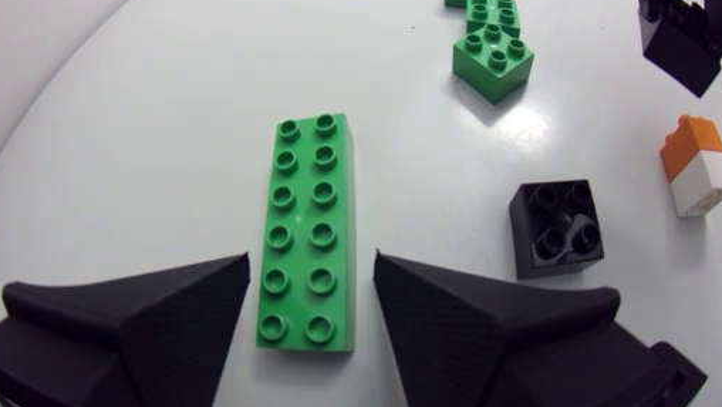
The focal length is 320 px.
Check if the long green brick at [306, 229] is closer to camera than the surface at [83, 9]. yep
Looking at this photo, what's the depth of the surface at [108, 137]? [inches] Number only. 7.6
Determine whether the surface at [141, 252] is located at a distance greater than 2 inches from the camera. yep
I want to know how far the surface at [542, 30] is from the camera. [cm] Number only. 16.4
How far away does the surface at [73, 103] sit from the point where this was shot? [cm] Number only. 23.9
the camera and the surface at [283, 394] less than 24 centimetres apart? yep
